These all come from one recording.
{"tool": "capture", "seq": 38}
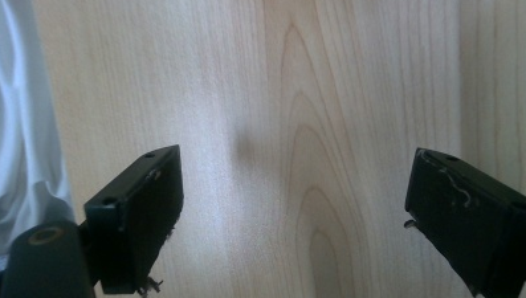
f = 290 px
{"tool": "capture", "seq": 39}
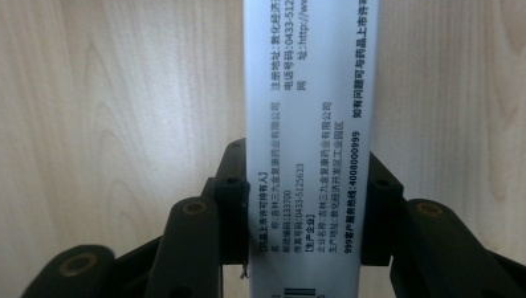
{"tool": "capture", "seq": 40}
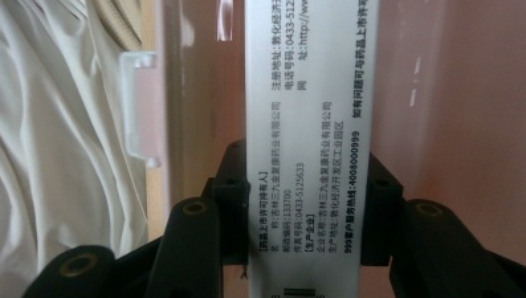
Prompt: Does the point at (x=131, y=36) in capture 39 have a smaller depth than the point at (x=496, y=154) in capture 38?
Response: No.

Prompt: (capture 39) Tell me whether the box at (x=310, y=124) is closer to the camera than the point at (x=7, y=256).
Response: Yes.

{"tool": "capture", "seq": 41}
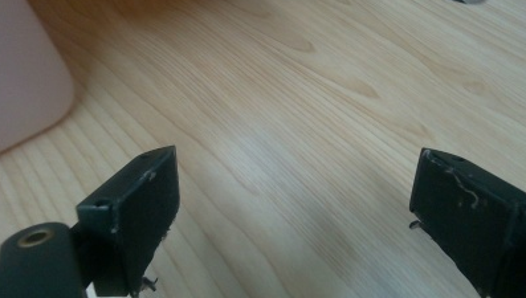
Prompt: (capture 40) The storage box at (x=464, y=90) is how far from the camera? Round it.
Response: 20 cm.

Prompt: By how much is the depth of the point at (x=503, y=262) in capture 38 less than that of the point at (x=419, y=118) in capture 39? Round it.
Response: 10 cm.

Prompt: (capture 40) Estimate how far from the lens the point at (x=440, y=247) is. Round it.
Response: 6 cm.

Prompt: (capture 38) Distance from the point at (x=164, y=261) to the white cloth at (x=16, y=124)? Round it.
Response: 13 cm.

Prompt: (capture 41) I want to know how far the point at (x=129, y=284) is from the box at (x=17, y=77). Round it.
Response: 9 cm.

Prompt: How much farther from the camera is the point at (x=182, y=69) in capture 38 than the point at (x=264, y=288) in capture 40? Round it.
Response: 6 cm.

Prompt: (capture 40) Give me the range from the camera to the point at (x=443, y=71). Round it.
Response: 20 cm.

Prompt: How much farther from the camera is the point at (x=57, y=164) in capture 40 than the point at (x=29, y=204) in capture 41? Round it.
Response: 10 cm.

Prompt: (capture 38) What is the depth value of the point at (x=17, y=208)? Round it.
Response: 21 cm.

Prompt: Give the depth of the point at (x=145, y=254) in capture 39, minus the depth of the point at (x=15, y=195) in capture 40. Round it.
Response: -14 cm.

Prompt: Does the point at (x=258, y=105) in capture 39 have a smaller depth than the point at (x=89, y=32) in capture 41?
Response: Yes.

